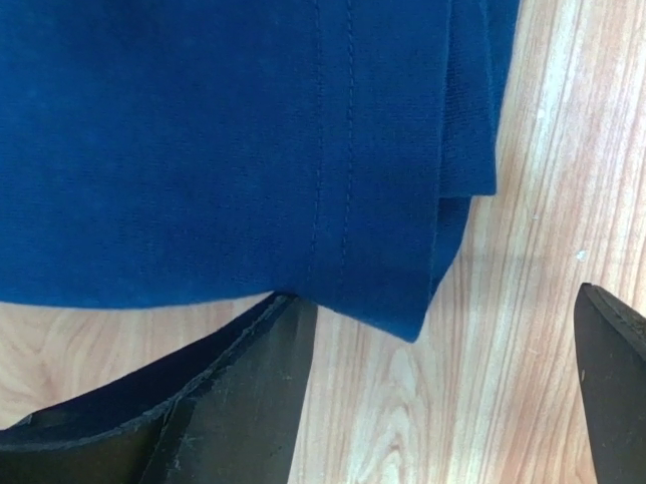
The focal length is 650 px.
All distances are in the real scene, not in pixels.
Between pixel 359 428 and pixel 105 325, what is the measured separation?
0.239 ft

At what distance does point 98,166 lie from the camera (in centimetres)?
15.0

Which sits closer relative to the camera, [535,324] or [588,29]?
[588,29]

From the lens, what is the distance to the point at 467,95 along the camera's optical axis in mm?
133

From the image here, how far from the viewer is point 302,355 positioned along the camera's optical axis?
142 mm

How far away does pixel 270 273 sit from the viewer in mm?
157

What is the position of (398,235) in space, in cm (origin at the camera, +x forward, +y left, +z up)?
(14.8, -1.8, 0.1)

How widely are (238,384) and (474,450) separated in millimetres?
115

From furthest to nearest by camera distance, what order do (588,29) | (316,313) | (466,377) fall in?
(466,377), (316,313), (588,29)

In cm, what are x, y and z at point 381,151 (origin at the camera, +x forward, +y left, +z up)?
(13.9, -1.3, 1.9)

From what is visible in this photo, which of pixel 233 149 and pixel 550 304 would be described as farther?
pixel 550 304

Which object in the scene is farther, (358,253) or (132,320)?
(132,320)

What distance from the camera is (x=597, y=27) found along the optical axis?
0.435 ft

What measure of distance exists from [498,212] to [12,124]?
0.107 metres

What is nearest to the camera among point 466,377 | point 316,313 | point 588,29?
point 588,29

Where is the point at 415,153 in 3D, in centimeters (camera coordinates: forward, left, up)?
(13.8, -2.0, 1.9)

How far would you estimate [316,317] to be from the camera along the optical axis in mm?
157

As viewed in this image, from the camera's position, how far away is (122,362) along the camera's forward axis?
180 millimetres

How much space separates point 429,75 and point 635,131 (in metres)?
0.054

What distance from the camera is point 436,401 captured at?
0.601ft

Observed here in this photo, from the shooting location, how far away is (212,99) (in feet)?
0.464

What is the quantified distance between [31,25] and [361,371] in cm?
11.0

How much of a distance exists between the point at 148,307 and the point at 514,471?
11.7 centimetres
